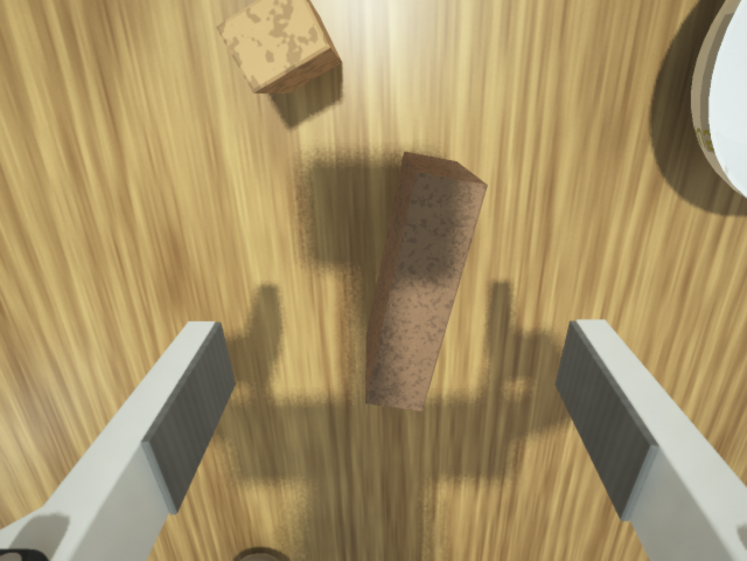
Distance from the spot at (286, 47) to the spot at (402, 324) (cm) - 8.8 cm
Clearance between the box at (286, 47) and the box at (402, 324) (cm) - 3.9 cm
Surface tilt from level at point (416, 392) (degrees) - 0°
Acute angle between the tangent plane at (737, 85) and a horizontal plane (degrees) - 0°
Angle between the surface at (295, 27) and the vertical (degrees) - 90°
